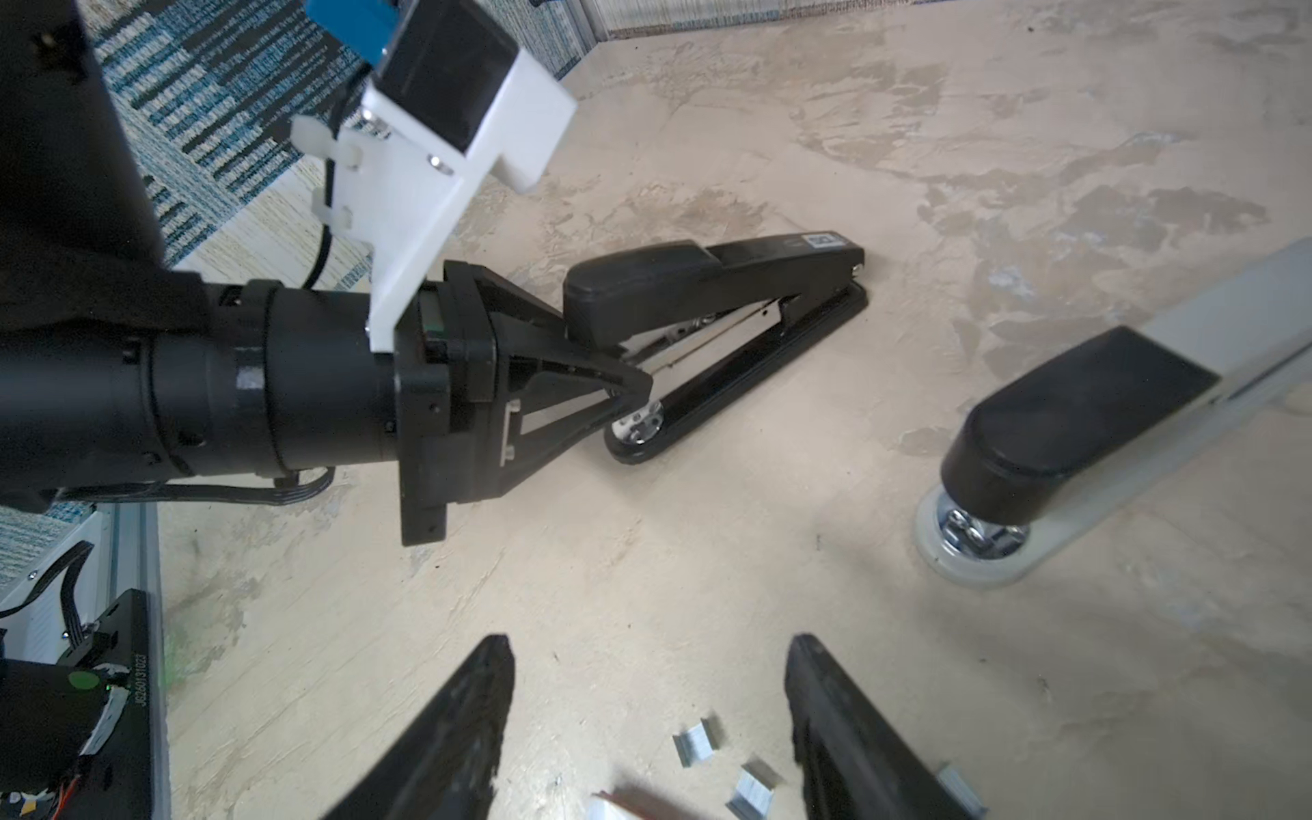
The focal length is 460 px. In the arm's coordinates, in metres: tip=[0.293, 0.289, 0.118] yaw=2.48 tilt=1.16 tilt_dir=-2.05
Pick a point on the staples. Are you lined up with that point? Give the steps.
Staples: at (699, 742)
Spot straight below the gripper: (750, 719)
Offset right in the image ~ -0.020 m
Offset up in the image ~ -0.007 m
Image right, in the arm's axes = (cos(yaw), sin(yaw)) = (cos(2.48), sin(2.48)) = (-0.789, 0.614)
Image up, in the arm's axes = (-sin(yaw), cos(yaw)) = (-0.614, -0.789)
Move = offset right * image right + offset up * image up = -0.020 * (-0.789, 0.614) + (-0.007) * (-0.614, -0.789) = (0.020, -0.007) m
Target = tip + move = (0.293, 0.289) + (0.020, -0.007) = (0.313, 0.282) m
Distance to move = sqrt(0.020**2 + (-0.007)**2) = 0.021 m
Lined up (within 0.02 m)? 0.021 >= 0.02, so no
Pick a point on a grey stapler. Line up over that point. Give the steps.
Grey stapler: at (1108, 426)
Spot straight below the gripper: (750, 719)
Offset right in the image ~ 0.114 m
Offset up in the image ~ 0.049 m
Image right, in the arm's axes = (cos(yaw), sin(yaw)) = (cos(2.48), sin(2.48)) = (-0.789, 0.614)
Image up, in the arm's axes = (-sin(yaw), cos(yaw)) = (-0.614, -0.789)
Move = offset right * image right + offset up * image up = 0.114 * (-0.789, 0.614) + 0.049 * (-0.614, -0.789) = (-0.120, 0.031) m
Target = tip + move = (0.293, 0.289) + (-0.120, 0.031) = (0.173, 0.320) m
Distance to move = sqrt((-0.120)**2 + 0.031**2) = 0.124 m
Lined up before the move (within 0.02 m)? 0.124 >= 0.02, so no
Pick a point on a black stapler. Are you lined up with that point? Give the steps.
Black stapler: at (716, 298)
Spot straight below the gripper: (750, 719)
Offset right in the image ~ 0.019 m (as if seen from straight overhead; perspective puts the point's pixel left of the landing spot)
Offset up in the image ~ 0.140 m
Image right, in the arm's axes = (cos(yaw), sin(yaw)) = (cos(2.48), sin(2.48)) = (-0.789, 0.614)
Image up, in the arm's axes = (-sin(yaw), cos(yaw)) = (-0.614, -0.789)
Move = offset right * image right + offset up * image up = 0.019 * (-0.789, 0.614) + 0.140 * (-0.614, -0.789) = (-0.101, -0.099) m
Target = tip + move = (0.293, 0.289) + (-0.101, -0.099) = (0.192, 0.190) m
Distance to move = sqrt((-0.101)**2 + (-0.099)**2) = 0.141 m
Lined up (within 0.02 m)? 0.141 >= 0.02, so no
